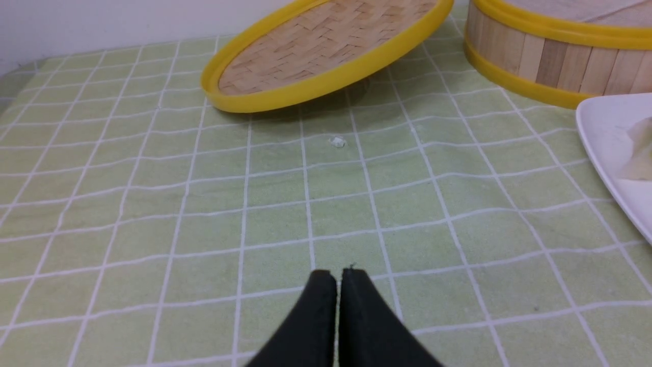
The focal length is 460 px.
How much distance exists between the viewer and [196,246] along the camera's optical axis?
0.323 m

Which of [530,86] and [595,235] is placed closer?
[595,235]

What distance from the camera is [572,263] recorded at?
0.281 metres

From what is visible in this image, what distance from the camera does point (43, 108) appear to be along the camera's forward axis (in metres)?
0.488

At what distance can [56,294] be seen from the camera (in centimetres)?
30.1

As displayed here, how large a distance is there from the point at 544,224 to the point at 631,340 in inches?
3.45

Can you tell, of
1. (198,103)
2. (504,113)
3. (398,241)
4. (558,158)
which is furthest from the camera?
(198,103)

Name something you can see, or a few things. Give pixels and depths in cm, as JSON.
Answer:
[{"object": "small white crumb", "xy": [337, 141], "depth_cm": 39.8}, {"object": "lid", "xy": [326, 51], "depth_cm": 48.9}, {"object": "plate", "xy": [601, 127], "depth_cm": 35.3}]

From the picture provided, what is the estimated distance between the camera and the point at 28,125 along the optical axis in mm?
464

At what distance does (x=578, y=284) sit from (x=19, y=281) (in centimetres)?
35.9

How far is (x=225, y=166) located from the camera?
0.388 meters

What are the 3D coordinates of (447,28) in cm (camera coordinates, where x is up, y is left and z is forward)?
(18.9, -14.0, 54.1)

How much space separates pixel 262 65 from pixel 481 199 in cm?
28.9

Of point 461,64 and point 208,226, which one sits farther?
point 461,64

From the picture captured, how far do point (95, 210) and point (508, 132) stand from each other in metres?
0.339

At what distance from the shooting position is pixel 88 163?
0.409 m

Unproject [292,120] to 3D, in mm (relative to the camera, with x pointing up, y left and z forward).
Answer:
(65, 33, 432)

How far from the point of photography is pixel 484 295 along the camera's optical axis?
10.64 inches
